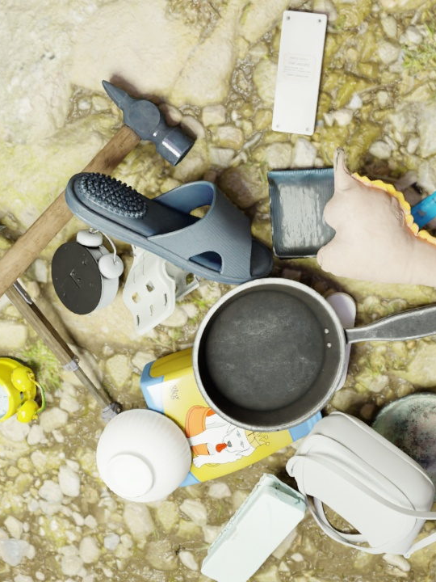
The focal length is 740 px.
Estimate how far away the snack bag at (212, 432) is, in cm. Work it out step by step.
Edges: (186, 477), (319, 419)
Physical span ≈ 18.9 cm
Span in pixels = sqrt((319 - 186)^2 + (477 - 419)^2) = 145 px
Depth = focal length * physical span / span in pixels = 740 * 18.9 / 145 = 96.5 cm
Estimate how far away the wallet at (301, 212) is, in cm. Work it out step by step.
Edges: (300, 168), (300, 258)
Physical span ≈ 10.9 cm
Span in pixels = 258 - 168 = 90 px
Depth = focal length * physical span / span in pixels = 740 * 10.9 / 90 = 89.6 cm
